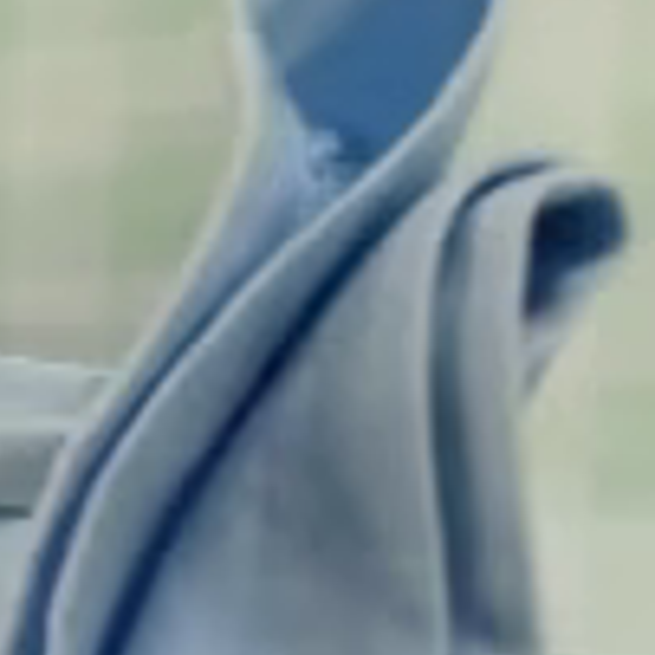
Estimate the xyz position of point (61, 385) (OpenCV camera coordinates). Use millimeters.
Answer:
(-88, 18, 491)

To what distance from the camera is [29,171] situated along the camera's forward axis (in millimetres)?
512

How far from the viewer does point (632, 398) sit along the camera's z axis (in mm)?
437

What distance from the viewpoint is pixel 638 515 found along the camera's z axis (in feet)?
1.411

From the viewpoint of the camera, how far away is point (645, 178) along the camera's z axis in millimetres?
452

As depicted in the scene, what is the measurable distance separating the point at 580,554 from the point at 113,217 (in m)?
0.187

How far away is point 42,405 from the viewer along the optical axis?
49.0 cm

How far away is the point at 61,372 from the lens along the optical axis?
49.2 centimetres

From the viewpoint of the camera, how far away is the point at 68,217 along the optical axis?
50.4cm

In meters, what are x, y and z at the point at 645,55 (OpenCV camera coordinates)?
(0.088, -0.076, 0.459)

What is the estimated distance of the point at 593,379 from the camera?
441 mm

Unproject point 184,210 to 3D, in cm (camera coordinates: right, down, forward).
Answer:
(-4.6, -3.8, 49.1)

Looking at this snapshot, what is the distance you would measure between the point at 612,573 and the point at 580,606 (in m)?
0.013

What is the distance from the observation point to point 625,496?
0.432 m

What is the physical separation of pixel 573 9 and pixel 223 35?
10.9cm
